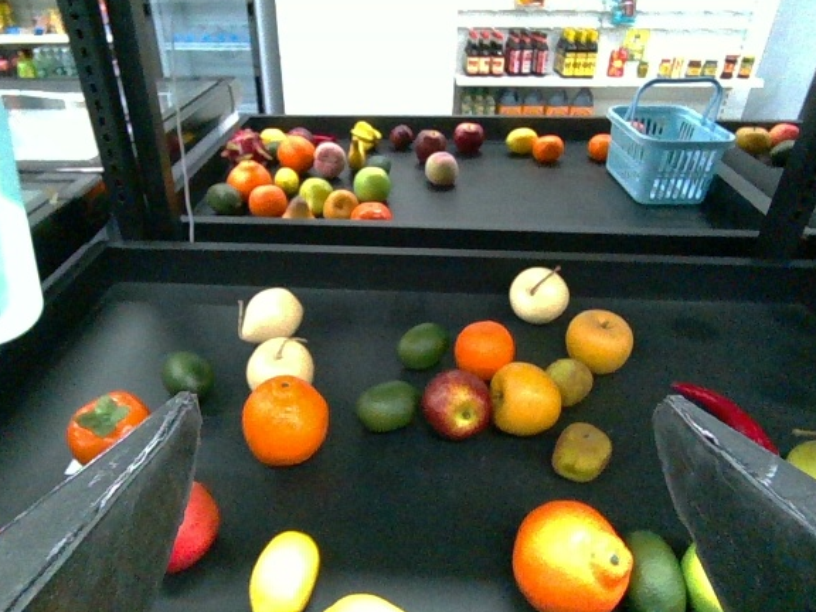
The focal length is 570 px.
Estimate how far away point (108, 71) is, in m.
0.858
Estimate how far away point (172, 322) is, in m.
0.905
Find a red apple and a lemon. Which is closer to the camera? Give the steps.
Red apple: at (456, 404), depth ≈ 66.6 cm
Lemon: at (284, 577), depth ≈ 49.1 cm
Comparison: 49.1 < 66.6
Closer: lemon
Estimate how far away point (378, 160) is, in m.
1.607
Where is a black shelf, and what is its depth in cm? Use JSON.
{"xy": [393, 502], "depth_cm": 61.0}
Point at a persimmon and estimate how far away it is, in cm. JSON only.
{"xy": [106, 424], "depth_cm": 61.0}
